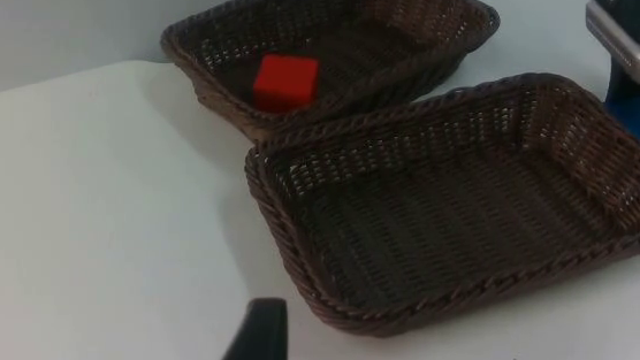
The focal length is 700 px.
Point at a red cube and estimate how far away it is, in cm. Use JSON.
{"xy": [286, 84], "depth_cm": 60.4}
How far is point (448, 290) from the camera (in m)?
0.438
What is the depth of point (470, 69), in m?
0.732
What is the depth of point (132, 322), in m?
0.503
